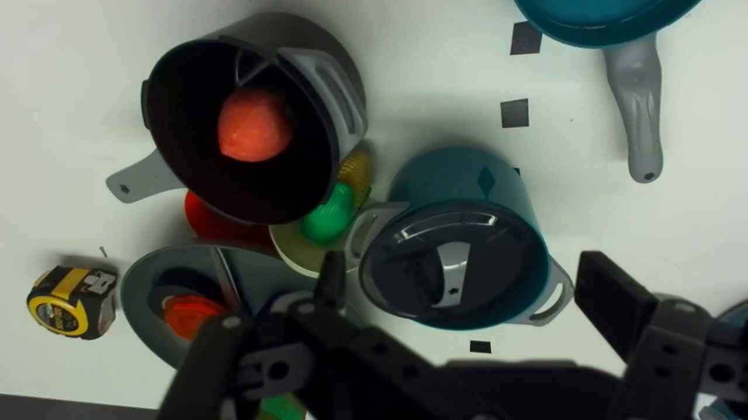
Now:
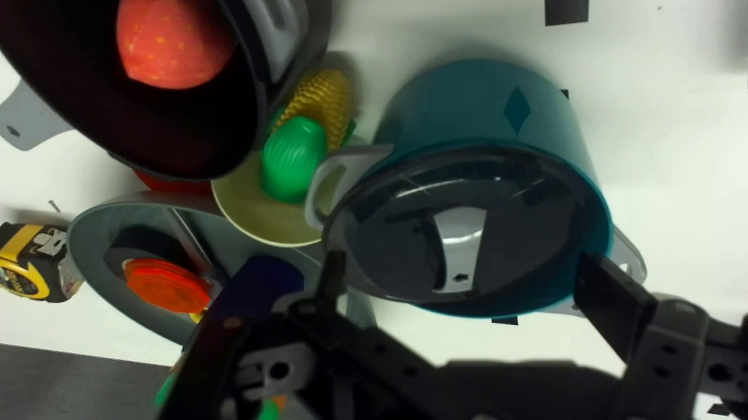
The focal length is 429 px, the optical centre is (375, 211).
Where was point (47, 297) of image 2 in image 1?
[82, 334]
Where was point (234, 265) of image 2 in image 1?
[258, 304]
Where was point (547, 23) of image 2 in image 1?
[503, 126]
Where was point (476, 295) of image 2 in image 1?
[462, 311]
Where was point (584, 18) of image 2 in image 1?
[526, 124]
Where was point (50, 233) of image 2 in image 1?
[97, 275]
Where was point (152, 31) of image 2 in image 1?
[249, 126]
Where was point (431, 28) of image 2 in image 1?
[427, 127]
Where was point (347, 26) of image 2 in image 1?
[370, 123]
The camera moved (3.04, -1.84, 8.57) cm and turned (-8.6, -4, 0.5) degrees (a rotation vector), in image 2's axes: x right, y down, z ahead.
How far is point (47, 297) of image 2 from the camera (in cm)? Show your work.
Match in image 1: (82, 334)
Lens distortion: small
With the camera's turn undone = (82, 334) rotated by (8.6, 4, -0.5) degrees = (133, 265)
Parallax in x = 133 - 47 = 86 px
Pixels from centre = 133 - 375 = -242 px
Depth = (focal length · move right - pixels from centre · move ahead) / parallax = (429 · 3.04 - (-242) · 8.57) / 86 = (1304.16 - (-2073.94)) / 86 = 3378.1 / 86 = 39.3 cm
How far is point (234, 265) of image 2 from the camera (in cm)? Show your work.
Match in image 1: (258, 304)
Lens distortion: small
With the camera's turn undone = (258, 304) rotated by (8.6, 4, -0.5) degrees = (292, 238)
Parallax in x = 292 - 234 = 58 px
Pixels from centre = 292 - 375 = -83 px
Depth = (focal length · move right - pixels from centre · move ahead) / parallax = (429 · 3.04 - (-83) · 8.57) / 58 = (1304.16 - (-711.31)) / 58 = 2015.47 / 58 = 34.7 cm
